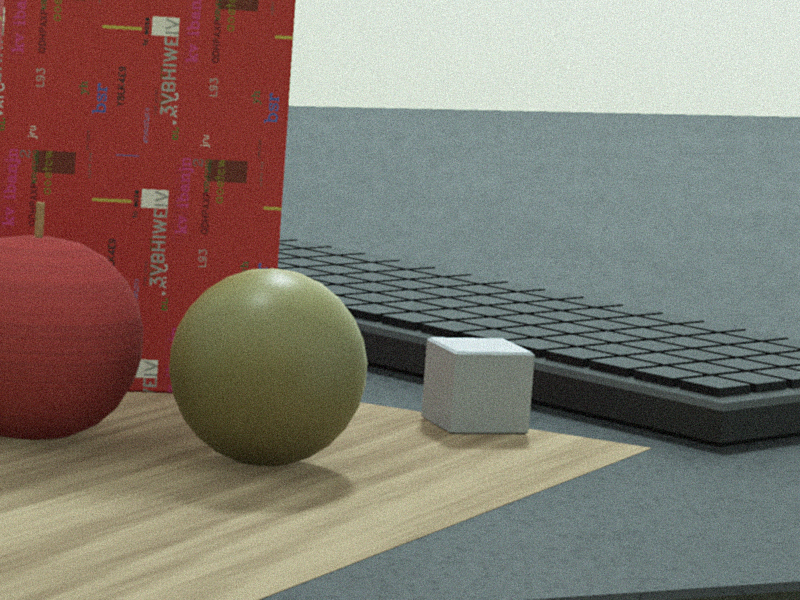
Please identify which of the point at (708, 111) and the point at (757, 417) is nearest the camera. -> point at (757, 417)
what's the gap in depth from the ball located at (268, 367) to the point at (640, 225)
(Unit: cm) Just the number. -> 68.5
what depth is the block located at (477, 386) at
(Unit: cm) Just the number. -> 101.9
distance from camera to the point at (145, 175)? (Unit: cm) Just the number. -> 104.2
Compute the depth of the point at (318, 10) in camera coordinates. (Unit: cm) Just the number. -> 409.2
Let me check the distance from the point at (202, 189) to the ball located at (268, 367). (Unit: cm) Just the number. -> 14.0
